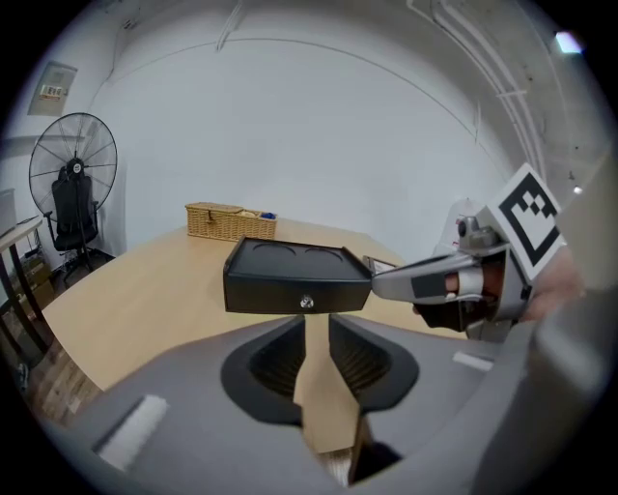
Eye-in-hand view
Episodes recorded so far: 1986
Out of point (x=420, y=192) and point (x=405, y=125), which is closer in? Point (x=405, y=125)
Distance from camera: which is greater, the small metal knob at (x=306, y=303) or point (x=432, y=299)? The small metal knob at (x=306, y=303)
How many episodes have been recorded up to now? So far, 1986 episodes have been recorded.
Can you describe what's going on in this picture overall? A wide fisheye view looks over a gripper with dark jaws toward a light wooden table in a white-walled room. A black box with a small shiny knob sits on the table near a wicker basket, and a hand-held gripper with a black-and-white marker comes in from the right. A large fan and a black office chair stand in the background on the left.
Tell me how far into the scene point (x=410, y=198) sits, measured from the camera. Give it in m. About 1.009 metres
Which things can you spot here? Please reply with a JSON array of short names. ["wooden table", "black box", "wicker basket", "large fan", "black office chair", "gripper jaws", "hand-held gripper", "black-and-white marker", "hand", "white wall"]
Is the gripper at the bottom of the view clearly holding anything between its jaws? No, its jaws look open and empty.
